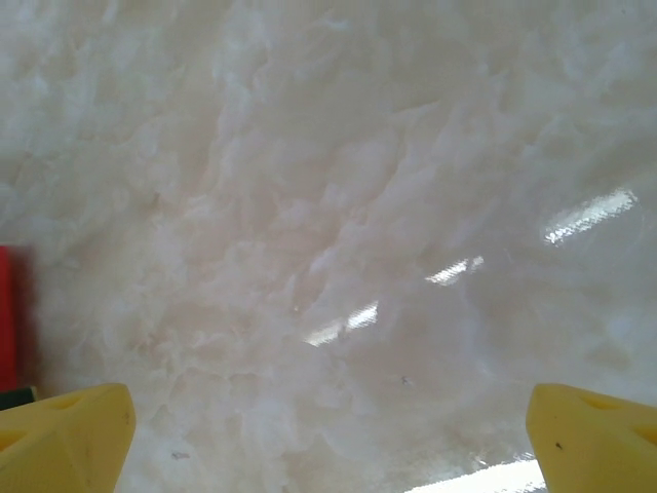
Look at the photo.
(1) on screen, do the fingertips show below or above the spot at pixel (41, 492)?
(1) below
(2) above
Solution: (2) above
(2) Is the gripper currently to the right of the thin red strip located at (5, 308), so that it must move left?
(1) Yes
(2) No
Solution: (1) Yes
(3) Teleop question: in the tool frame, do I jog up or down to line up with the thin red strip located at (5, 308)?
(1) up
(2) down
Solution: (2) down
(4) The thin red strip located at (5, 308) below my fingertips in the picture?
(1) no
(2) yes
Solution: (1) no
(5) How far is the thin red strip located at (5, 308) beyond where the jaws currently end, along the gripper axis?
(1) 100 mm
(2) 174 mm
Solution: (2) 174 mm
